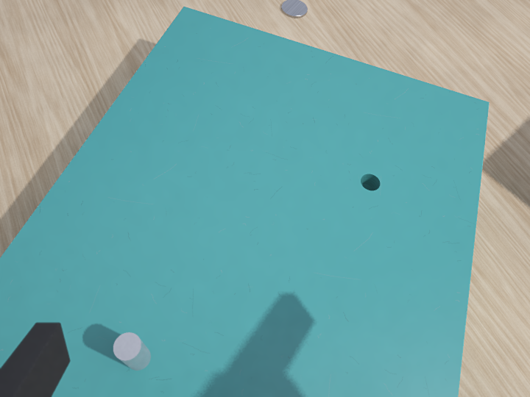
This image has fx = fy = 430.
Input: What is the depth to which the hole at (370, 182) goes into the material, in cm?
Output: 0.8 cm.
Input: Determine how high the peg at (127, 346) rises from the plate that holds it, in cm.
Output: 2.0 cm.
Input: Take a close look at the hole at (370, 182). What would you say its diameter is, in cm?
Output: 0.9 cm.
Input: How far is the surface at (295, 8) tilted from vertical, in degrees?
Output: 90°.
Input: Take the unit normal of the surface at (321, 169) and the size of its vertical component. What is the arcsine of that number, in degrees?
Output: 90°.
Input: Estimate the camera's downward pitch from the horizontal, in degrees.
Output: 60°.
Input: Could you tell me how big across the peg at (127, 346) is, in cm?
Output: 0.8 cm.
